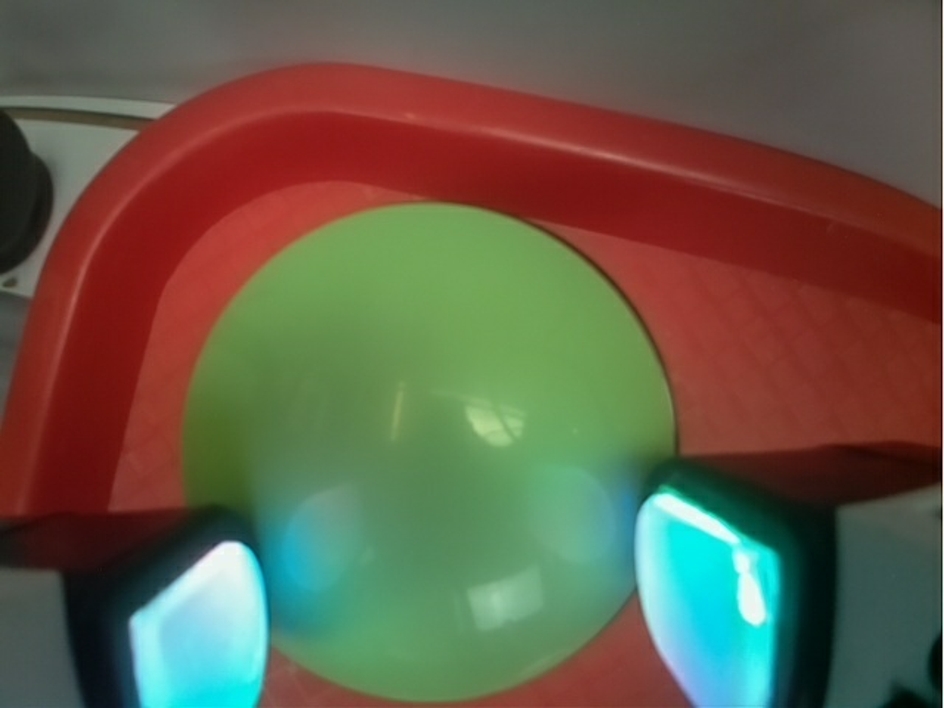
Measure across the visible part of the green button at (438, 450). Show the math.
True size: about 6.7 cm
Edges: (307, 236), (565, 658)
Size in pixels = sqrt((565 - 307)^2 + (658 - 236)^2) = 495 px
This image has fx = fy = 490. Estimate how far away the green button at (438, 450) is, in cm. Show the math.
Depth = focal length * true size / size in pixels = 490 * 6.7 / 495 = 6.6 cm
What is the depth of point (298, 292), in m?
0.068
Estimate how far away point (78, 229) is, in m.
0.087
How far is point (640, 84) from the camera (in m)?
0.085
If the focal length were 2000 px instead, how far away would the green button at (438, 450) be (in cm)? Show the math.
Depth = focal length * true size / size in pixels = 2000 * 6.7 / 495 = 27.1 cm
